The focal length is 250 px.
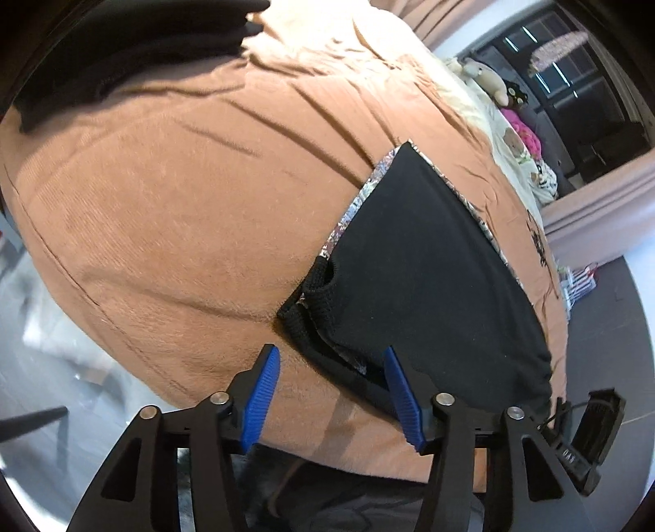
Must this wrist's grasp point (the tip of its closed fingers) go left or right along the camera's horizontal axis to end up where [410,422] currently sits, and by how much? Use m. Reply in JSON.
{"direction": "right", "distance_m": 0.027}

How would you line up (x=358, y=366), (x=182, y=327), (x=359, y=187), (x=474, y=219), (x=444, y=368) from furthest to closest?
(x=474, y=219)
(x=359, y=187)
(x=444, y=368)
(x=358, y=366)
(x=182, y=327)

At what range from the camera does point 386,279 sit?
0.604ft

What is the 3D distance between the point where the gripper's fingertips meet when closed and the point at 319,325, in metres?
0.016

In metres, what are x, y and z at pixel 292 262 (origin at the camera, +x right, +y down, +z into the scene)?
(-0.021, -0.012, 0.149)

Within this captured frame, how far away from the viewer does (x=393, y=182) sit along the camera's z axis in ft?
0.782

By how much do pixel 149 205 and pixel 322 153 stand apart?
5.98 inches

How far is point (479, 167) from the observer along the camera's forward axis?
0.506m

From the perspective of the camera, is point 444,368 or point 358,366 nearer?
point 358,366

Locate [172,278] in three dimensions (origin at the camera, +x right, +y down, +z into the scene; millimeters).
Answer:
(-77, -3, 107)

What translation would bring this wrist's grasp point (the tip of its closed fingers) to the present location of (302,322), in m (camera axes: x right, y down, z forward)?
(-0.014, -0.013, 0.007)

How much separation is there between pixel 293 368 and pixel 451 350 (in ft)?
0.442

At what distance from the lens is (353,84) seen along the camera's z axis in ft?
1.054

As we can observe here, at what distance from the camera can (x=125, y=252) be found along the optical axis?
0.314ft

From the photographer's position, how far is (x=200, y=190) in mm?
130

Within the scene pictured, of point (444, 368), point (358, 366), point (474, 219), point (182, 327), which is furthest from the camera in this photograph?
point (474, 219)

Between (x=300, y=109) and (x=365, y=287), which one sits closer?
(x=365, y=287)

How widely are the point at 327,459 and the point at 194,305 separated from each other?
0.113m

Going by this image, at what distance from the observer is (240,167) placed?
151 mm

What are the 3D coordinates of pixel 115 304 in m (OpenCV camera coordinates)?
(-0.101, 0.010, 0.087)

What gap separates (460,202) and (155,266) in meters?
0.353

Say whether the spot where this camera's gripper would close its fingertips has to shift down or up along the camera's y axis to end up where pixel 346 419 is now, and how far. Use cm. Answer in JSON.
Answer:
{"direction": "down", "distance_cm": 4.7}

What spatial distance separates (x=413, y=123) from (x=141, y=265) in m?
0.476

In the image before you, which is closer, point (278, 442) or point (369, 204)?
point (278, 442)

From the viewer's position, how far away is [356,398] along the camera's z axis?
143 mm

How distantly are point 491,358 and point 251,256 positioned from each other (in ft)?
0.804

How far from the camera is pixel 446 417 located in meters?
0.064
